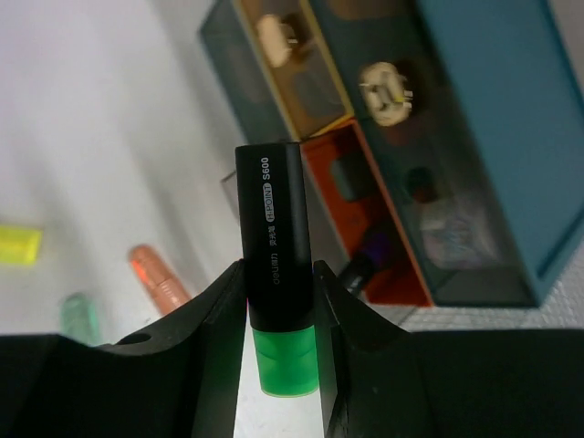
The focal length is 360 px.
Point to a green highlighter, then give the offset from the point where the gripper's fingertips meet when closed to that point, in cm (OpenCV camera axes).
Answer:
(272, 202), offset (-0.3, -2.6, -1.8)

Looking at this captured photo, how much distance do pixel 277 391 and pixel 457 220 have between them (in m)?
0.177

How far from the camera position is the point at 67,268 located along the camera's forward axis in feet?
0.928

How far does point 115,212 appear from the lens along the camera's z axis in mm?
310

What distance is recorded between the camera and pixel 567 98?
317 millimetres

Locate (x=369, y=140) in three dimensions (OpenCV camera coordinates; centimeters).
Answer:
(5.7, -6.2, 27.2)

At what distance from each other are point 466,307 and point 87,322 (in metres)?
0.294

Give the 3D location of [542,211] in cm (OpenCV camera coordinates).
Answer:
(17.6, -0.7, 25.3)

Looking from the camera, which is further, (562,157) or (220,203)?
(220,203)

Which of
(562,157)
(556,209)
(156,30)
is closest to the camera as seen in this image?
(556,209)

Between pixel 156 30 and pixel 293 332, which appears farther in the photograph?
pixel 156 30

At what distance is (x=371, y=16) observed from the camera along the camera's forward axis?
0.235 meters

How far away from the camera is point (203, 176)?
361mm

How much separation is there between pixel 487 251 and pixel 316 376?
16.4 cm

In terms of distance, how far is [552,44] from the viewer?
0.319 metres

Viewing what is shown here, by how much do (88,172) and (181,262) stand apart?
4.33 inches

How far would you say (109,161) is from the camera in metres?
0.314

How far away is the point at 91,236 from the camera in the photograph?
0.297 meters
